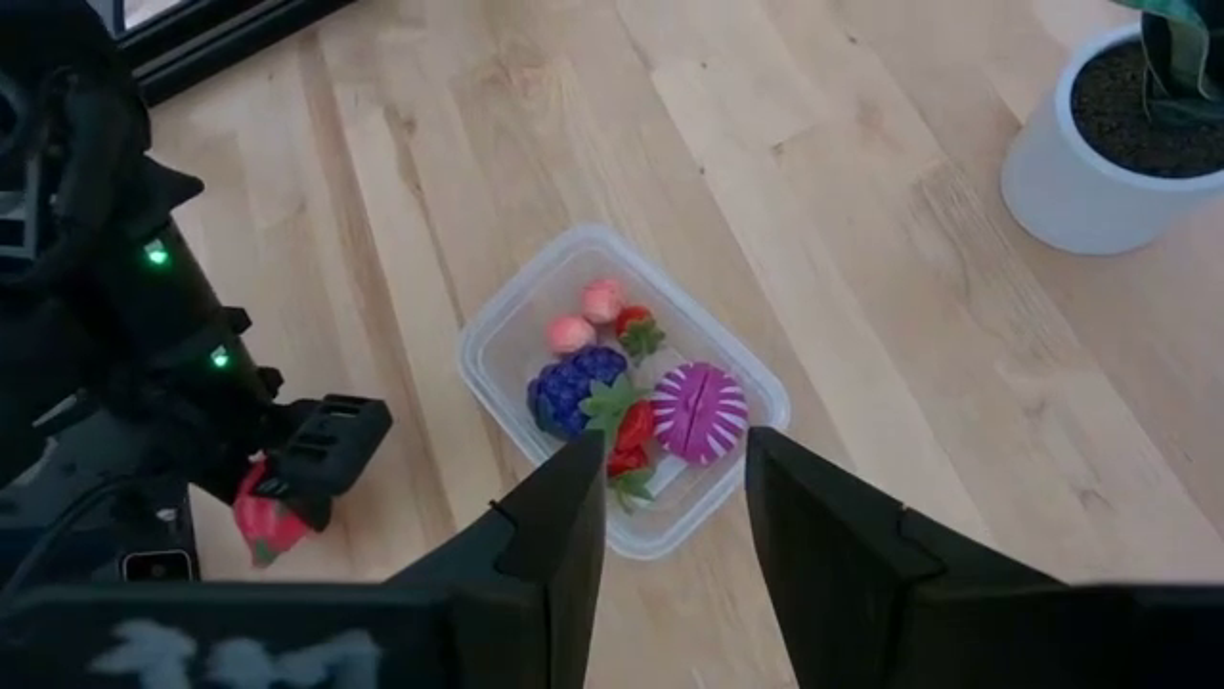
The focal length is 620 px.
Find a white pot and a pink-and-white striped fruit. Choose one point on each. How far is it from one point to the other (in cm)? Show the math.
White pot: pixel (1085, 203), depth ≈ 31.1 cm
Pink-and-white striped fruit: pixel (699, 402), depth ≈ 32.8 cm
Gap across the image ≈ 22.0 cm
Depth gap = 32.8 − 31.1 = 1.7 cm
Total distance = √(gap across the image² + depth gap²) = √(22.0² + 1.7²) = 22.1 cm
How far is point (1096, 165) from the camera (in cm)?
29.1
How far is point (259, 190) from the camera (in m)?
0.50
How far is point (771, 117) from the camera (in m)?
0.42
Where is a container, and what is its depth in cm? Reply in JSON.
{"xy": [507, 318], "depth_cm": 37.0}
